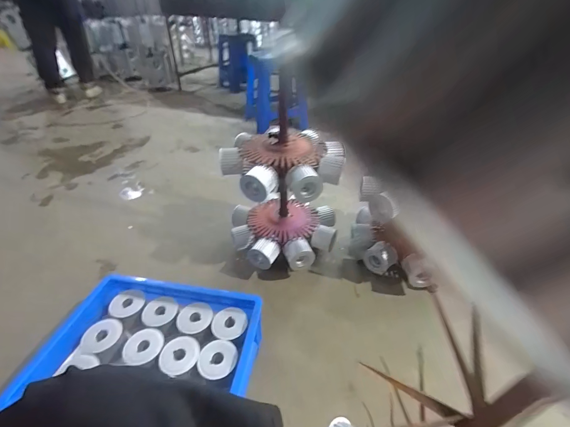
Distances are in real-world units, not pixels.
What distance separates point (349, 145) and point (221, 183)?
26.34 inches

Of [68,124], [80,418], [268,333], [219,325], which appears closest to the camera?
[80,418]

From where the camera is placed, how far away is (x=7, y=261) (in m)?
0.935

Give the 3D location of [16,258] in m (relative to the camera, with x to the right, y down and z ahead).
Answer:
(-0.902, 0.151, 0.956)

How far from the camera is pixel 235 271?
91.4cm

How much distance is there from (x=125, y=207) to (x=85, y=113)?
4.342 feet

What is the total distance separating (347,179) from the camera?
4.160ft

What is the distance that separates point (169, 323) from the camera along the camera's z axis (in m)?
0.628

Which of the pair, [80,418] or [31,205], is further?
[31,205]

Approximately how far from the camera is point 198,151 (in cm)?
157.4

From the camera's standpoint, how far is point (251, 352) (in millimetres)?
582

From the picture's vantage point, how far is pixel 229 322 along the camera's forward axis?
627mm

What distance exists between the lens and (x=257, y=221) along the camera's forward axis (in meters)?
0.916

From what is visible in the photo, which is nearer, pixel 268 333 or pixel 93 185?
pixel 268 333

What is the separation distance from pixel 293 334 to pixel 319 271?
0.235 meters

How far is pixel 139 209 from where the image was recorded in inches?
46.77

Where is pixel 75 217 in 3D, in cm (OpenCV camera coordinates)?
(-85.4, 1.6, 115.9)

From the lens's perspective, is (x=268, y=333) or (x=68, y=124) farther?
(x=68, y=124)

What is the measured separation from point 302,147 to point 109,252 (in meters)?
0.764

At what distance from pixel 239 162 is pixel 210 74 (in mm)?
2113

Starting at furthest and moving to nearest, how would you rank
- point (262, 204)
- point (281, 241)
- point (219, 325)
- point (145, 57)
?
point (145, 57) → point (262, 204) → point (281, 241) → point (219, 325)

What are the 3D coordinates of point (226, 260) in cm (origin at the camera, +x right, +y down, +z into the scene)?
(-19.6, 15.6, 94.6)

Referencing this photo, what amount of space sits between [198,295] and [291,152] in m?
0.425
